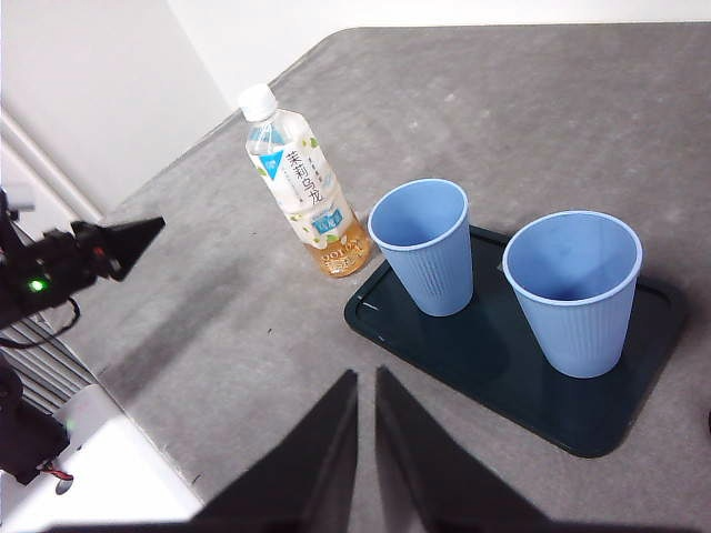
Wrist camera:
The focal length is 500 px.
Counting pixel columns from the left edge, does the tray seen at <490, 372> come after the middle column?
yes

Would a gripper entering from the right border of the photo reach the tray seen at <490, 372> sooner than one entering from the left border?
yes

